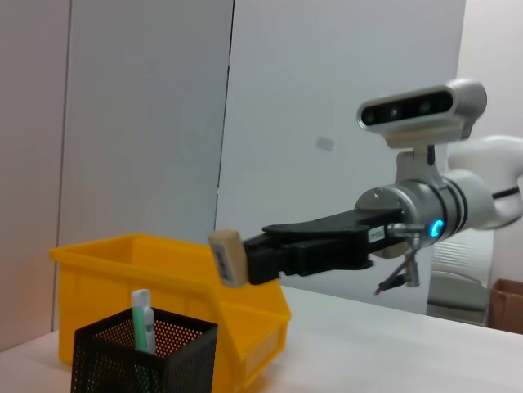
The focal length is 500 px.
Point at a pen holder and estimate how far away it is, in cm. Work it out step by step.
Location: (108, 364)
Endpoints: (74, 350), (214, 350)
Apparent size = 214 − 74 = 140 px
Real size ≈ 9.2 cm
Depth = focal length × real size / apparent size = 500 × 9.2 / 140 = 32.9 cm
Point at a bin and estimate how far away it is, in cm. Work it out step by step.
Location: (100, 272)
Endpoints: (58, 288), (285, 334)
Apparent size = √((285 − 58)² + (334 − 288)²) = 232 px
Real size ≈ 23.5 cm
Depth = focal length × real size / apparent size = 500 × 23.5 / 232 = 50.6 cm
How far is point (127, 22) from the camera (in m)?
0.653
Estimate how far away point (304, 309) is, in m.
0.756
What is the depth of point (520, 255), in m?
2.454
